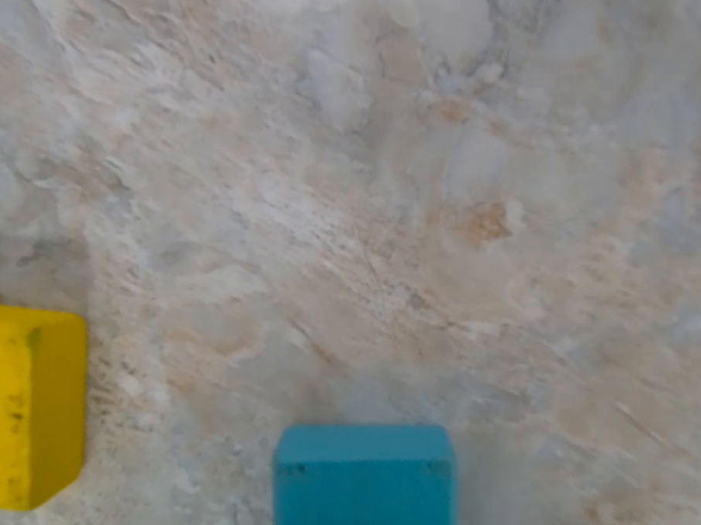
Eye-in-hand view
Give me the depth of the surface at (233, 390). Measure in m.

0.096 meters

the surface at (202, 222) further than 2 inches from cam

yes

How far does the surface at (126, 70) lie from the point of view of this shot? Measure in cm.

9.7 centimeters

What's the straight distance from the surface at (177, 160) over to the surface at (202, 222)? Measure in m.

0.011 meters

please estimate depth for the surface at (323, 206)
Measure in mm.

94 millimeters

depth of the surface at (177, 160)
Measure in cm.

9.6 centimeters

